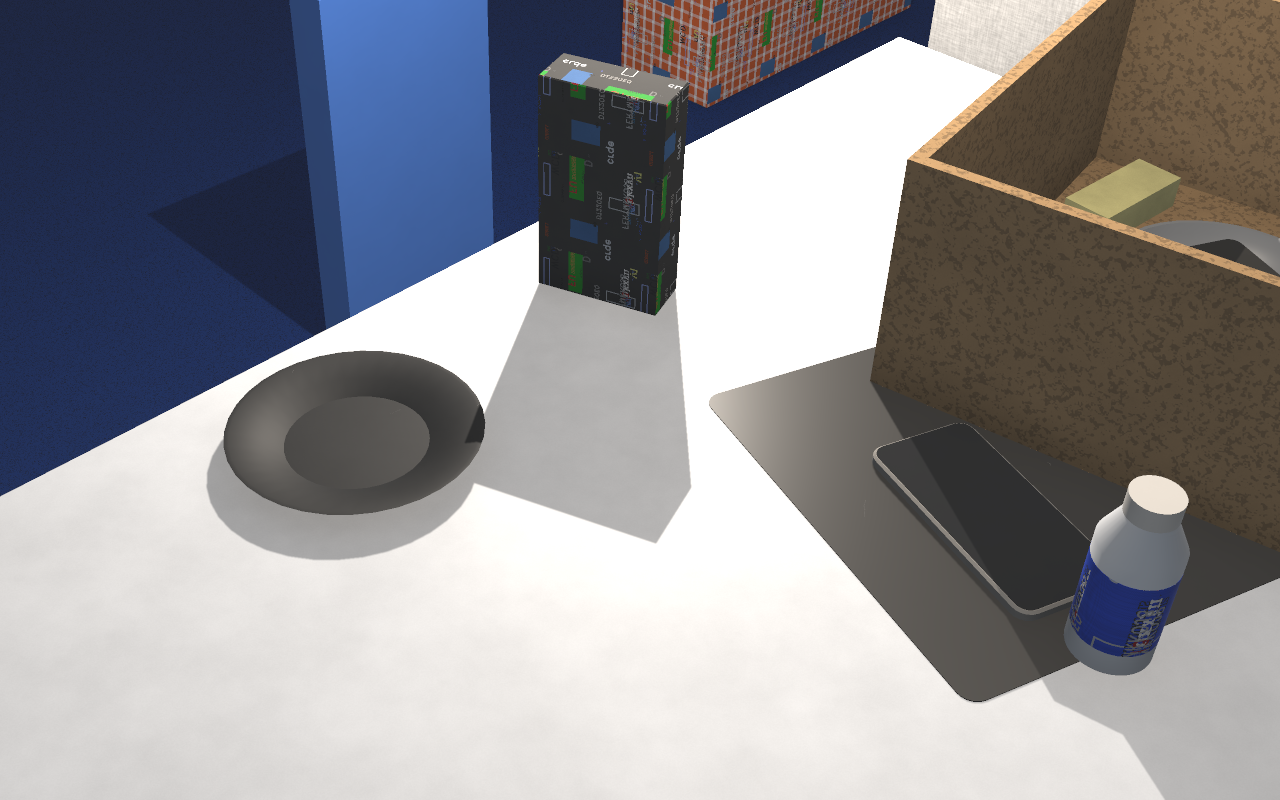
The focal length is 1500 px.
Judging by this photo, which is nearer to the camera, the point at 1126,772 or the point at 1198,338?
the point at 1126,772

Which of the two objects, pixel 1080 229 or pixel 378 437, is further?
pixel 378 437

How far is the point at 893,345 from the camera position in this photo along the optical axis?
989mm

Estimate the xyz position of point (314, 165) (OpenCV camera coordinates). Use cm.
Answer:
(-45.2, -32.6, 209.1)

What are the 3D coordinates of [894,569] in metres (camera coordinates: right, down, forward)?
(0.148, 0.099, 0.875)

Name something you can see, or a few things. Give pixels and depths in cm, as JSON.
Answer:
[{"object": "box", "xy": [610, 181], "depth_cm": 101.6}, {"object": "bottle", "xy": [1130, 579], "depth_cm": 77.5}]

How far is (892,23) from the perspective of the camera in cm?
330.1

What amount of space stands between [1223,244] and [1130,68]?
202 millimetres

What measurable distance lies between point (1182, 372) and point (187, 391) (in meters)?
1.65

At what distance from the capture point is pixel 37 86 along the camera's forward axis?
2.92 m

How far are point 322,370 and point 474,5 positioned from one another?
125.2 cm

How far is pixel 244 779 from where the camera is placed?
0.74 meters

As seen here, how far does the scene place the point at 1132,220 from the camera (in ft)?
3.84

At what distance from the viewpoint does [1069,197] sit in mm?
1163

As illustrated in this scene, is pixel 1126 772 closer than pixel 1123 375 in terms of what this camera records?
Yes

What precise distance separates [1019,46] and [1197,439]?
669 millimetres

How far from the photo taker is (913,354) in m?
0.98

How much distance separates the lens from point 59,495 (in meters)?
0.90
